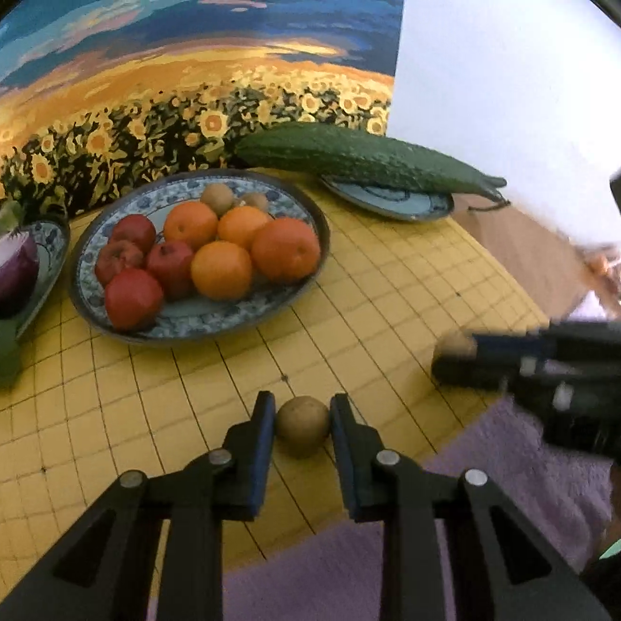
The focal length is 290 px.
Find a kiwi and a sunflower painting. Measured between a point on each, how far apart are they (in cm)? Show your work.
Kiwi: at (302, 423), depth ≈ 10.8 cm
Sunflower painting: at (180, 89), depth ≈ 18.2 cm
Gap across the image ≈ 27.0 cm
Depth gap = 18.2 - 10.8 = 7.4 cm
Straight-line distance = √(gap across the image² + depth gap²) = √(27.0² + 7.4²) = 28.0 cm
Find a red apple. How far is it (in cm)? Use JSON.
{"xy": [169, 259], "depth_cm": 13.8}
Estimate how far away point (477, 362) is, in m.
0.11
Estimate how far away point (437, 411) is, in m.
0.14
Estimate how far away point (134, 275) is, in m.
0.12
